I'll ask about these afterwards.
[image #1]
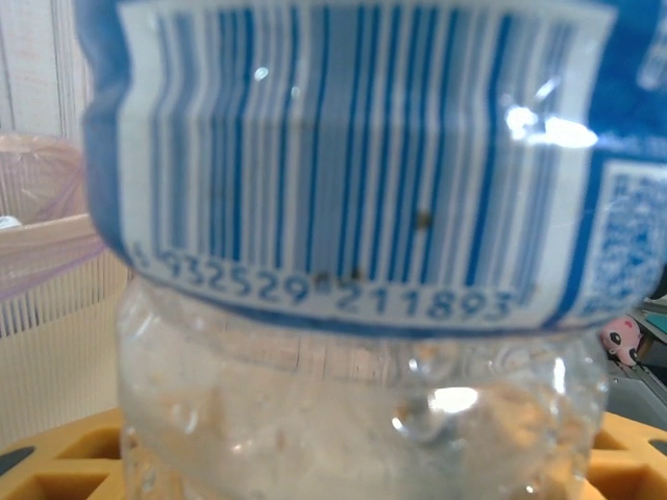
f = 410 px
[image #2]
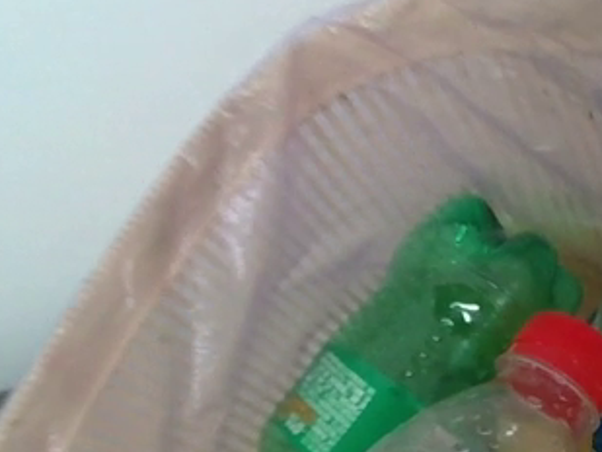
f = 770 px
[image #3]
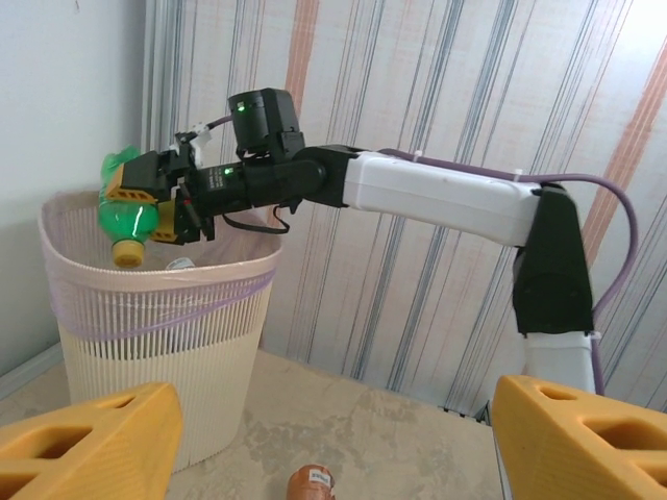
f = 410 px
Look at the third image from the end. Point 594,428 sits 6.7 centimetres from the camera.
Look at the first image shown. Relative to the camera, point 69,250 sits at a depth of 34.2 centimetres.
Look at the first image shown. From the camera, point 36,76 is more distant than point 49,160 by 11.6 centimetres.
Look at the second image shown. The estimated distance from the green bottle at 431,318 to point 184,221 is 8.2 centimetres.
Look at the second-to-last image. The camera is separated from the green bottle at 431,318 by 23.8 centimetres.
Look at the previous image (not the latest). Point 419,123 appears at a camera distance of 24.0 centimetres.
